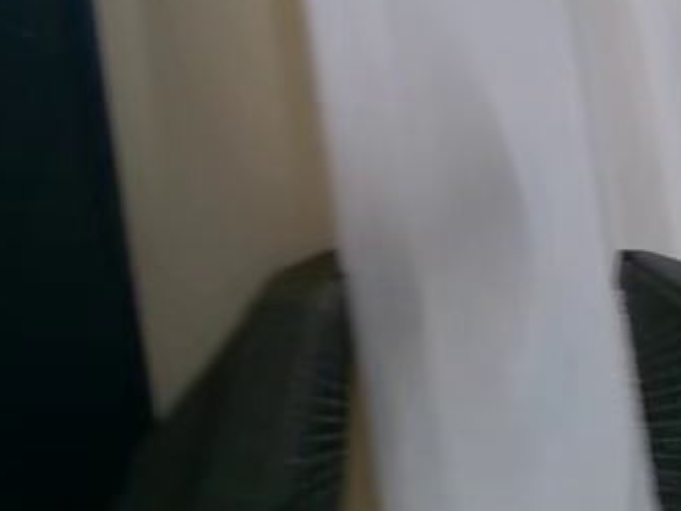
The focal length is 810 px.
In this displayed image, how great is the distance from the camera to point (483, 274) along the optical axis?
0.122m

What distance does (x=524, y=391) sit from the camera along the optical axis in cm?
12.4

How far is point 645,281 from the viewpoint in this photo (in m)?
0.089

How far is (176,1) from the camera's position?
9.6 centimetres

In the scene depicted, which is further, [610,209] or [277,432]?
[610,209]

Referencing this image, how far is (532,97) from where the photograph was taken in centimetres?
14.0

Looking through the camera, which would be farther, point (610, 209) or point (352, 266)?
point (610, 209)

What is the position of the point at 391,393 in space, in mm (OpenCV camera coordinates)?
(6, 17, 101)

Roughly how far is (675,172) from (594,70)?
0.114 feet

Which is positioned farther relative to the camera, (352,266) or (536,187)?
(536,187)

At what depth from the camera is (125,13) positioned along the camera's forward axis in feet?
0.304

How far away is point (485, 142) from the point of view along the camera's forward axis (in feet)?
0.422

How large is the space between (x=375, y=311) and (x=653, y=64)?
0.102m

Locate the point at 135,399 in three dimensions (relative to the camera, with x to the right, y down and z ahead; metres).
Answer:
(-0.020, 0.015, 0.085)

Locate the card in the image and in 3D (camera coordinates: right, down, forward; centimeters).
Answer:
(518, 117), at (3.1, -2.4, 13.7)

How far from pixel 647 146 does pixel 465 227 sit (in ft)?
0.217

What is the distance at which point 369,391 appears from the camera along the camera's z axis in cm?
9.9

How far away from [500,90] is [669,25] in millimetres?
63
